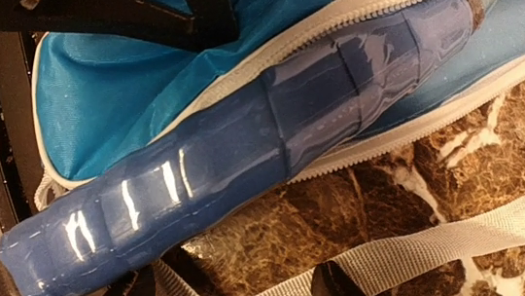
(1) Not the length, the width: how wide is the plastic-wrapped handle, in cm?
Solution: about 2.4cm
(2) Find the distance between the plastic-wrapped handle and the camera. Answer in cm.
Solution: about 7.5cm
